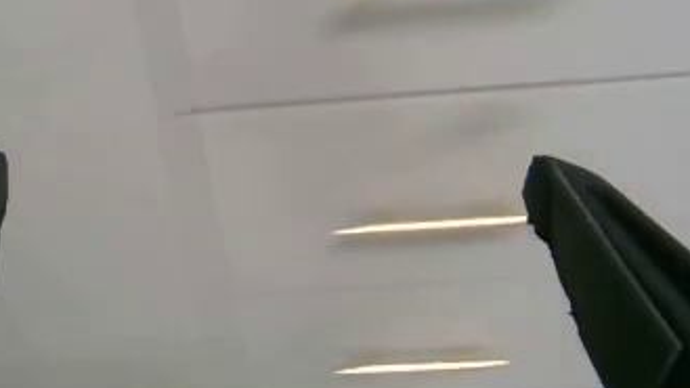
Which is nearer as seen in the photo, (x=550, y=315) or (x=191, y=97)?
(x=191, y=97)

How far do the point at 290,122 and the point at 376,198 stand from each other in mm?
113

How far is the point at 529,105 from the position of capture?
1.826ft

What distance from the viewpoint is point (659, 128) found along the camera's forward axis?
1.938 feet

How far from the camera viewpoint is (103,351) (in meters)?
0.727

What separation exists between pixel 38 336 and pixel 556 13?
0.582m

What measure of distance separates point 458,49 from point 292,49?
0.390ft

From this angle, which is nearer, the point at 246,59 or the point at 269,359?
the point at 246,59

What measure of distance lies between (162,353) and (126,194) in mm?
246

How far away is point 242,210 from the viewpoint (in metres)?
0.598

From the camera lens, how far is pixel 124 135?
1.725 ft

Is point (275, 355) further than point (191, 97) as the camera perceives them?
Yes

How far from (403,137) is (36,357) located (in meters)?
0.481

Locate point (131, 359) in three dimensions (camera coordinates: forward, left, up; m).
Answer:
(0.741, 0.239, -0.186)

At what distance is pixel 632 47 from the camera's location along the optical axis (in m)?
0.534

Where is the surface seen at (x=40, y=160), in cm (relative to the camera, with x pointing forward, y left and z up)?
(53.2, 25.0, 2.8)

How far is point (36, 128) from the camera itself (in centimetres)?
51.0

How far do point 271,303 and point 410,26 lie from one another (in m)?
0.324

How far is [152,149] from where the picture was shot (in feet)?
1.770

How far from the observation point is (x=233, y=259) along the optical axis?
0.641m

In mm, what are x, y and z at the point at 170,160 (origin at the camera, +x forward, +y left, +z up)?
(549, 143, 28)
